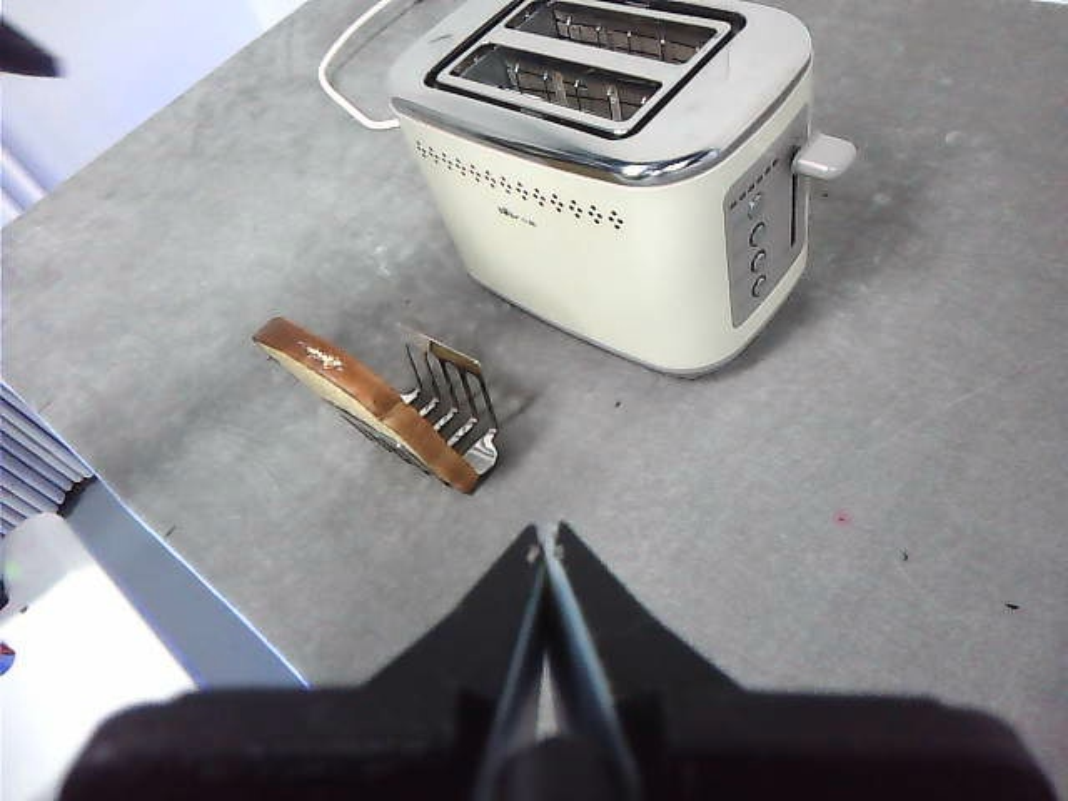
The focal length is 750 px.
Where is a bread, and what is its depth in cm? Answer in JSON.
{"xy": [331, 374], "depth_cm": 37.5}
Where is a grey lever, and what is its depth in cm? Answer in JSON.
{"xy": [825, 157], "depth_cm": 40.0}
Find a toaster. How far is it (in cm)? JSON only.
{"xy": [618, 154], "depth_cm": 37.0}
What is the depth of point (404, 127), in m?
0.47
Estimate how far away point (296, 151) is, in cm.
78.0
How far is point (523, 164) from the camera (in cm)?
40.8
